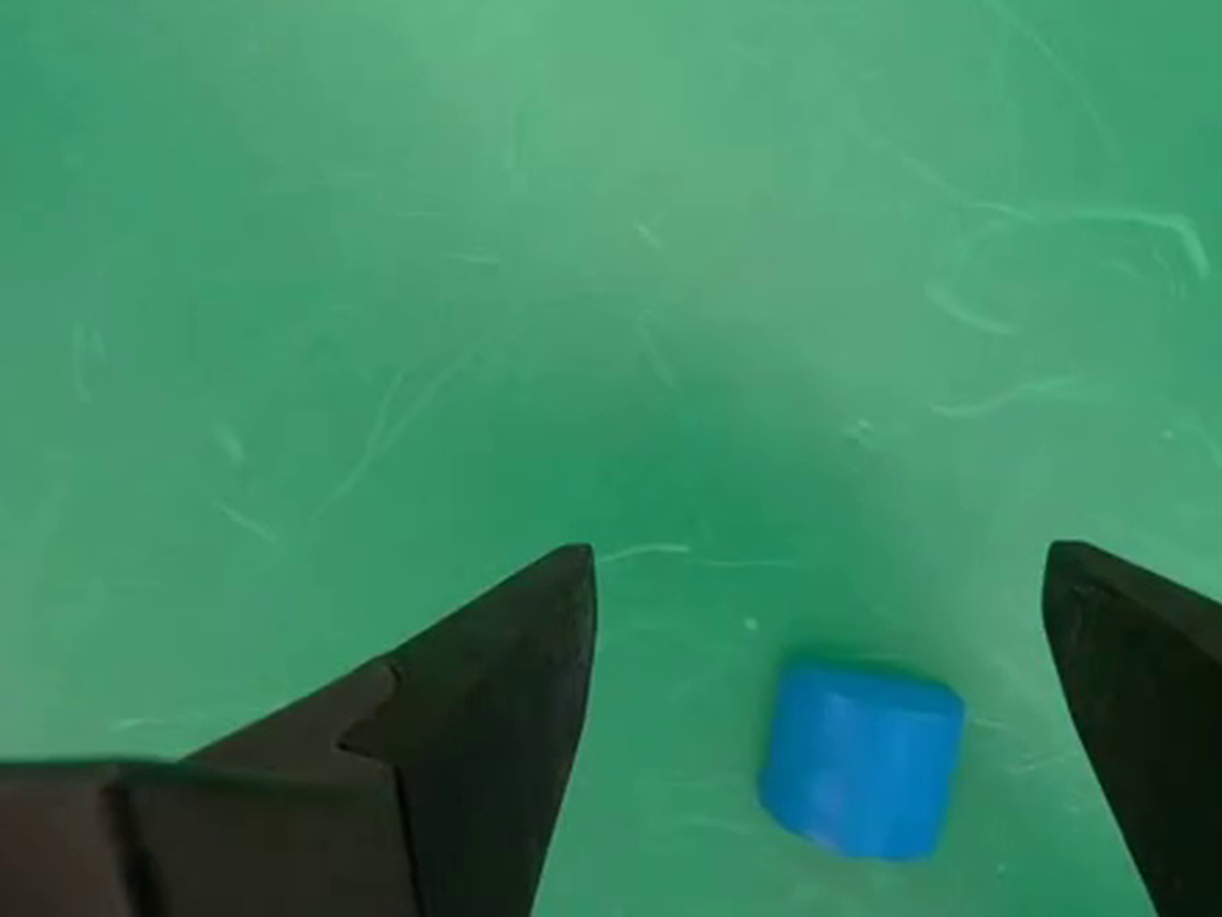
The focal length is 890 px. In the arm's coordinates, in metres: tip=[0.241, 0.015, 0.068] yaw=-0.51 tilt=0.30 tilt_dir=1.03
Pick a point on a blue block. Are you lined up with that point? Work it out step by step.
Blue block: pixel (871, 725)
Where the gripper would land: (779, 496)
Error right in the image ≈ 0.016 m
Error up in the image ≈ -0.040 m
Image right, in the arm's axes = (cos(yaw), sin(yaw)) = (cos(-0.51), sin(-0.51)) = (0.873, -0.488)
Image up, in the arm's axes = (-sin(yaw), cos(yaw)) = (0.488, 0.873)
Move = error right × image right + error up × image up = 0.016 × (0.873, -0.488) + (-0.040) × (0.488, 0.873) = (-0.006, -0.043) m
Target = tip + move = (0.241, 0.015) + (-0.006, -0.043) = (0.235, -0.028) m
Distance to move = √((-0.006)² + (-0.043)²) = 0.043 m
Lined up (within 0.02 m)? 0.043 ≥ 0.02, so no
